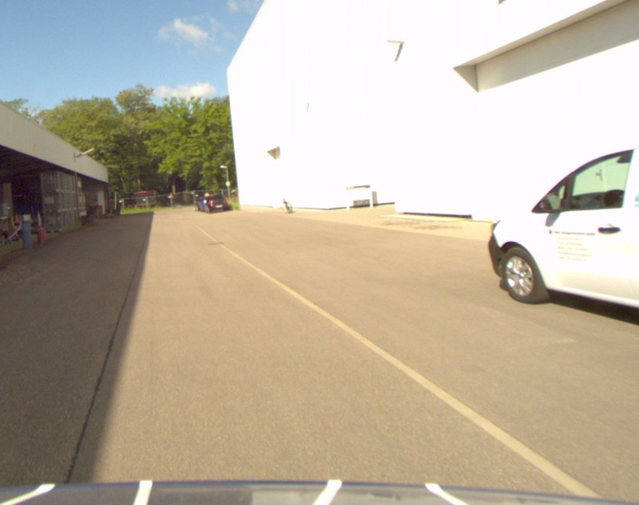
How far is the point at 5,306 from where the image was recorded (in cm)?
841

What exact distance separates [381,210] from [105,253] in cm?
1413

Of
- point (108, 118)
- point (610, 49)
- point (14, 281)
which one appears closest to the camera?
point (14, 281)

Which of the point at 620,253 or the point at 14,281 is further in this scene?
the point at 14,281

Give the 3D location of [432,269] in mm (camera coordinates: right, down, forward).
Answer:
(1710, 251, 10764)

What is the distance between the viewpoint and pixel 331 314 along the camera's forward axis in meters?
7.74

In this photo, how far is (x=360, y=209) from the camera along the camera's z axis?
29.8 m

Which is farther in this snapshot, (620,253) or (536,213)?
(536,213)

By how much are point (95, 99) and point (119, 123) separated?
5.99m

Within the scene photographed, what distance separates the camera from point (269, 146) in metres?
42.8

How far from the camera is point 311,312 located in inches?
314

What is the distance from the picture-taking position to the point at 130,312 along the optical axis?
7868 mm

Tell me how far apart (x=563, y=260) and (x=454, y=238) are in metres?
8.12

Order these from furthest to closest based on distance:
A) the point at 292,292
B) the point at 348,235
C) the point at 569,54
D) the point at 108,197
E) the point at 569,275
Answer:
the point at 108,197 > the point at 348,235 > the point at 569,54 > the point at 292,292 > the point at 569,275

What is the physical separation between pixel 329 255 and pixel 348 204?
17.3 m

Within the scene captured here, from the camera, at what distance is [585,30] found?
1378cm

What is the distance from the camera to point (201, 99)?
7688 centimetres

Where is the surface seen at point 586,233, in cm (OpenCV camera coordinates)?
(226, -21, 612)

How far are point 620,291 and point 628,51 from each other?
884cm

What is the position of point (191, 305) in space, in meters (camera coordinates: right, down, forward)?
(-2.00, 0.82, 8.41)

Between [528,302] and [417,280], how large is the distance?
8.65ft

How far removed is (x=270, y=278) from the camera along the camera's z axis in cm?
1104

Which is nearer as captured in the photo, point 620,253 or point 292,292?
point 620,253
